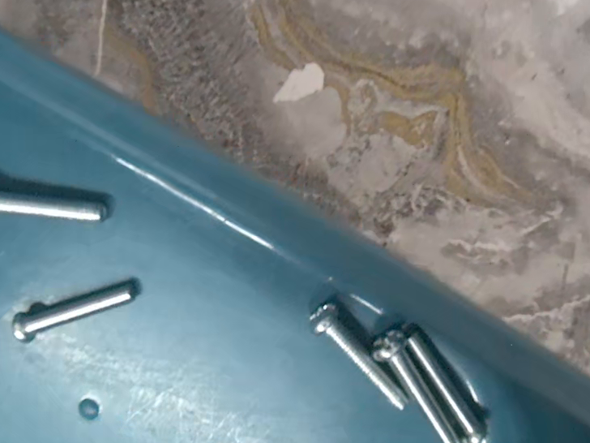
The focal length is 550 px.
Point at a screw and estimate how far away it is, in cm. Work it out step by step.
Location: (326, 319)
Edges: (318, 308), (383, 394)
Size in pixels = √((383 − 318)² + (394 − 308)²) = 108 px
Physical size ≈ 2.8 cm
Distance = focal length × physical size / size in pixels = 550 × 2.8 / 108 = 14.3 cm
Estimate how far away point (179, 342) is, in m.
0.147
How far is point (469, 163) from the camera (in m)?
0.136
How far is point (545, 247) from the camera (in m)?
0.140
